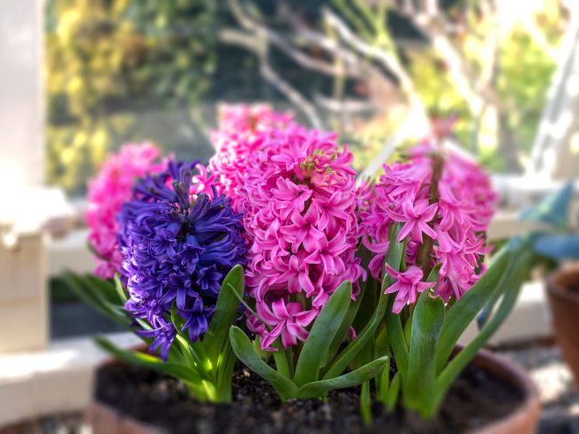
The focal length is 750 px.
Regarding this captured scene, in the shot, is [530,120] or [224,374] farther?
[530,120]

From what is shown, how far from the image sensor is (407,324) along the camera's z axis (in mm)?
377

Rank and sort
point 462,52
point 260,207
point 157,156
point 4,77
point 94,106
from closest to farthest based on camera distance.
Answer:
point 260,207 < point 157,156 < point 4,77 < point 94,106 < point 462,52

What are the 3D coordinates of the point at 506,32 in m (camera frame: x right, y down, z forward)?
(0.61, -0.52, 2.11)

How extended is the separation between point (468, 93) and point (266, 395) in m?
1.90

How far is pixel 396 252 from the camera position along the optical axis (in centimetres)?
33

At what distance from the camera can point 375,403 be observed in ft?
1.25

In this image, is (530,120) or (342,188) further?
(530,120)

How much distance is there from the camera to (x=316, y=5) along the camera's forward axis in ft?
6.16

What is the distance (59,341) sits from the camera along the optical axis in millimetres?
1677

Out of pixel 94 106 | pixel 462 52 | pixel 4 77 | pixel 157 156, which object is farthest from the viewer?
pixel 462 52

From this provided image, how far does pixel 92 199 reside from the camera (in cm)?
57

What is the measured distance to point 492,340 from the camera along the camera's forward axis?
1.71 ft

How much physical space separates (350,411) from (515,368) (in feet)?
0.42

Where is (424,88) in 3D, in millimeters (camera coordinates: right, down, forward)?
(372, -353, 2055)

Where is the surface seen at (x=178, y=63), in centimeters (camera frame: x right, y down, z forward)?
(-26, -37, 179)

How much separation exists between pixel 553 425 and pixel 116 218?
1.30 m

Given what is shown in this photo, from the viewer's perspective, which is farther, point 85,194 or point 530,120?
point 530,120

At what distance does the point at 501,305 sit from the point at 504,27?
6.11ft

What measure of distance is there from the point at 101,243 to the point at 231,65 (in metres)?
1.40

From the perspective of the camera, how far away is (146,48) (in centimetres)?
178

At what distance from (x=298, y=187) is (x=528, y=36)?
2003mm

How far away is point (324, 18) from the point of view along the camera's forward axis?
6.25 feet
